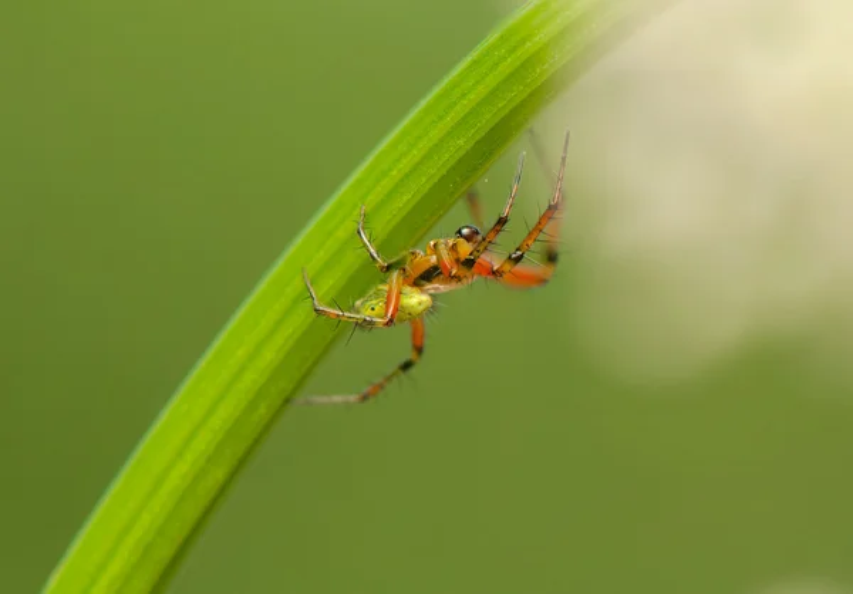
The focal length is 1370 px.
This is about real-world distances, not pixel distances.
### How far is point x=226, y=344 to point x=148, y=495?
Straight line: 0.5 cm.

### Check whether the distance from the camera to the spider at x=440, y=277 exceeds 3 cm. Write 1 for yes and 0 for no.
1

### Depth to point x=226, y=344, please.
Somewhere near 3.7 cm.

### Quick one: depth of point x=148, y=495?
Point x=148, y=495 sits about 3.7 cm away.

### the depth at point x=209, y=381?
The camera is 3.7 cm from point x=209, y=381.

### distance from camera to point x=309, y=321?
About 3.7 cm.

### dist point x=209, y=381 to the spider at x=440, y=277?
Around 1.5 cm.

